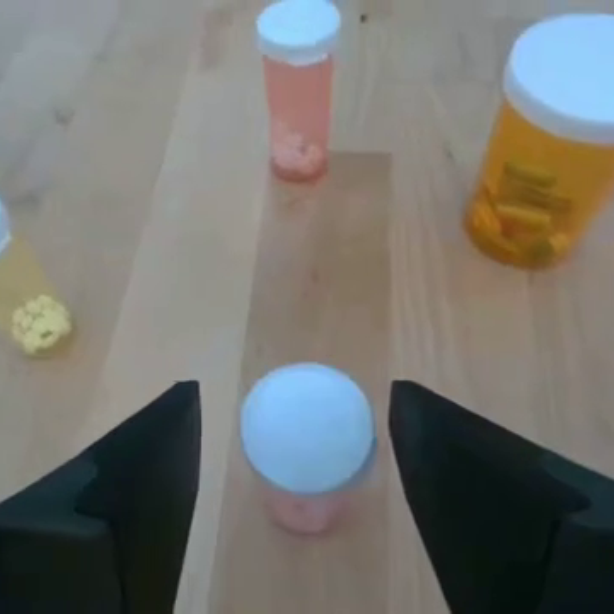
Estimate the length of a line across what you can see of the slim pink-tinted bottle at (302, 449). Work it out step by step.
Physical size ≈ 2.5 cm
Edges: (243, 449), (374, 449)
Size in the image = 374 − 243 = 131 px
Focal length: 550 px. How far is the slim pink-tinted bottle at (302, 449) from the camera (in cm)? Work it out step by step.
Distance = focal length × physical size ÷ size in the image = 550 × 2.5 ÷ 131 = 10.5 cm
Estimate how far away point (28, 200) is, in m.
0.230
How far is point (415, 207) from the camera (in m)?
0.208
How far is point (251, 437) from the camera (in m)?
0.106
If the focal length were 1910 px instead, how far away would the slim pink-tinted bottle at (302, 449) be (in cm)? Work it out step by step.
Distance = focal length × physical size ÷ size in the image = 1910 × 2.5 ÷ 131 = 36.5 cm
